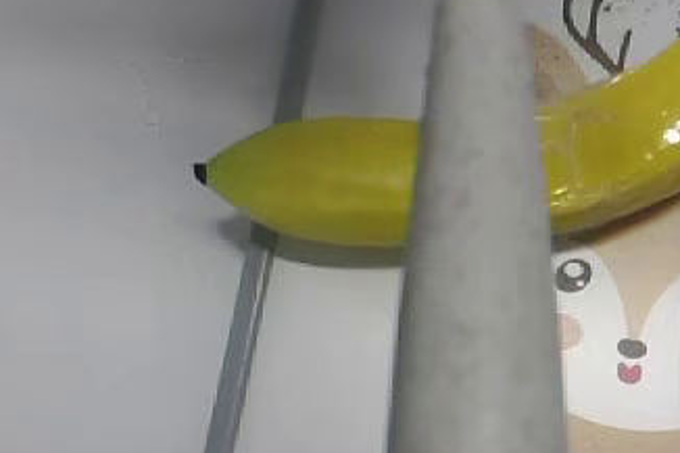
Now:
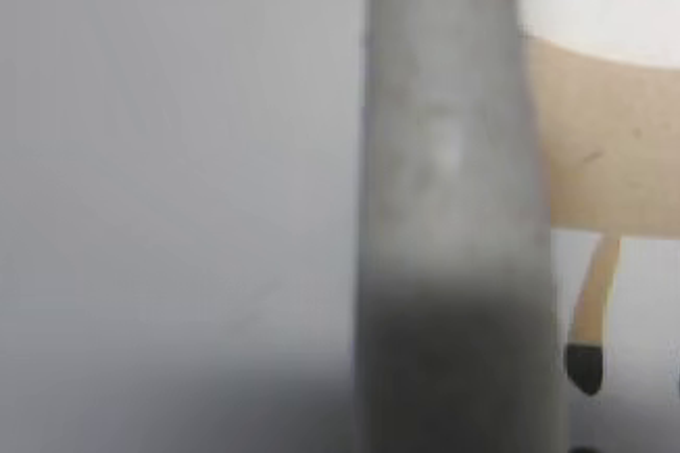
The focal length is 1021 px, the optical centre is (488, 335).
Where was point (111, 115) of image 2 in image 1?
[333, 420]
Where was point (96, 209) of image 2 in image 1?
out of view
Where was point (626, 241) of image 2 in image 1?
out of view
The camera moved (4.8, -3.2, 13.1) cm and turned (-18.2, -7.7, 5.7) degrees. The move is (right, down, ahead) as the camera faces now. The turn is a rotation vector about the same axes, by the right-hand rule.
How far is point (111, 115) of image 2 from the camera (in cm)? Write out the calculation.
In image 1: (333, 420)
Lens distortion: small
Corrected for the turn = (333, 420) rotated by (18.2, 7.7, -5.7) degrees = (463, 100)
Parallax in x = 463 − 111 = 352 px
Pixels from centre = 463 − 488 = -25 px
Depth = (focal length × move right − pixels from centre × move ahead) ÷ parallax = (1021 × 4.8 − (-25) × 13.1) ÷ 352 = (4900.8 − (-327.5)) ÷ 352 = 5228.3 ÷ 352 = 14.9 cm
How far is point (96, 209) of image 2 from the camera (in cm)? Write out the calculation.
In image 1: out of view, so can't triangulate
Depth ≈ 15.0 cm
